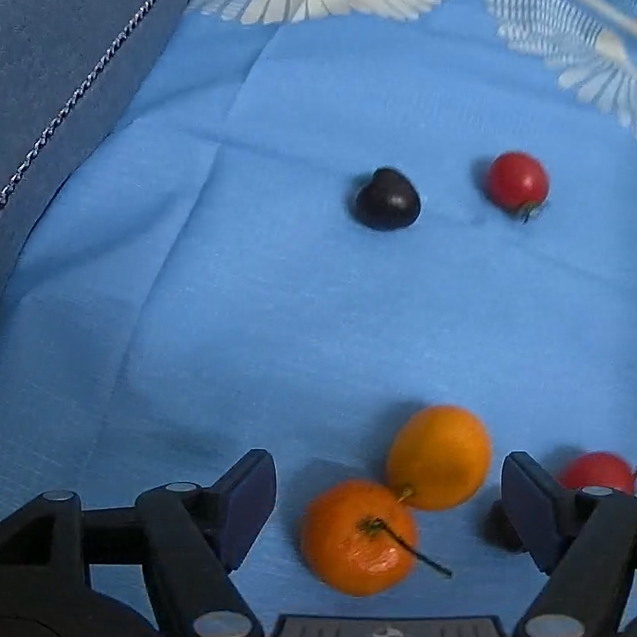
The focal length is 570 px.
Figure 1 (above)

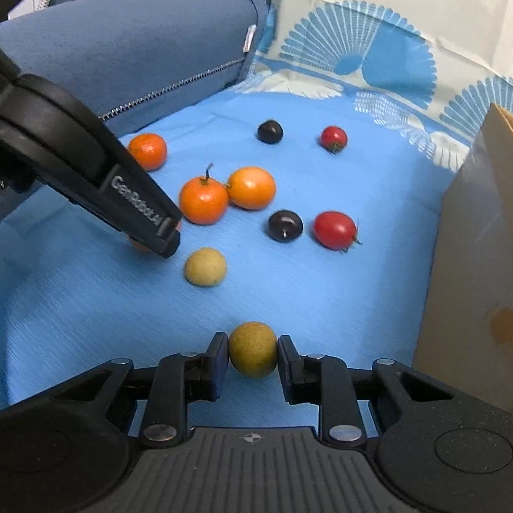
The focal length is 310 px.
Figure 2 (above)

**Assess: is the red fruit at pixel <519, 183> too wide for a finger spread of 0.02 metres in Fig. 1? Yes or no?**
yes

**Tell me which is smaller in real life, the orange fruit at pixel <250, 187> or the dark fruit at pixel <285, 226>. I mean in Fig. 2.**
the dark fruit

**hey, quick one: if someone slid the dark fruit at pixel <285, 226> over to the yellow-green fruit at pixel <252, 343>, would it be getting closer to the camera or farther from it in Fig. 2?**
closer

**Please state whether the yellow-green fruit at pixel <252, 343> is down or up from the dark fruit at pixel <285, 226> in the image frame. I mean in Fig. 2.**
down

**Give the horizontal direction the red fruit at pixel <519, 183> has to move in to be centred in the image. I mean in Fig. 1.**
left

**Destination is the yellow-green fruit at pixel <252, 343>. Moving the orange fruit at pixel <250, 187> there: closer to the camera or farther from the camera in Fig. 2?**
closer

